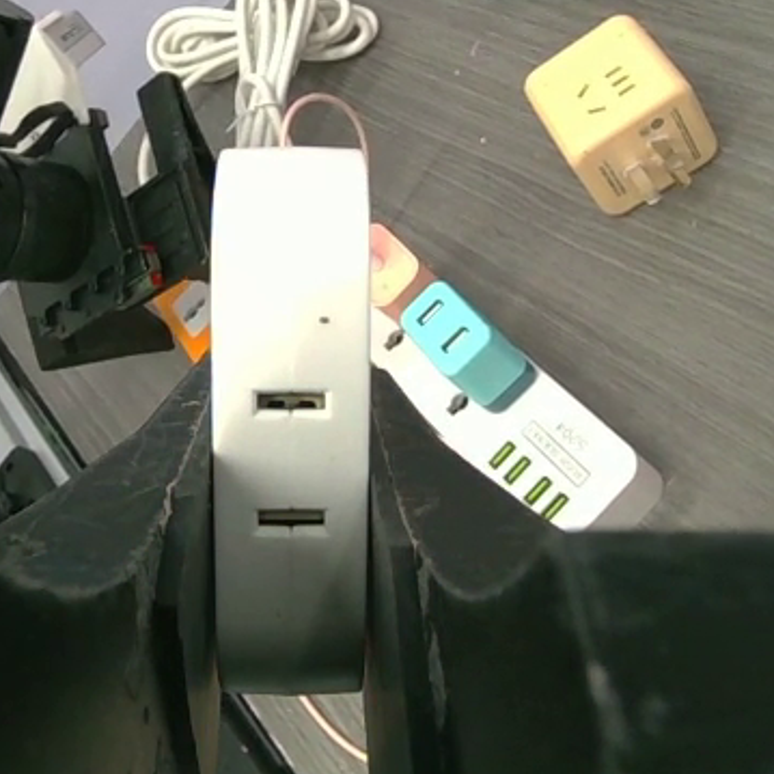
Query: To look directly at the beige adapter, should a person facing the camera head-on turn right or left?
Result: left
Query: To slide the beige adapter toward the centre of the photo, which side of it should I push, left or right?
Result: right
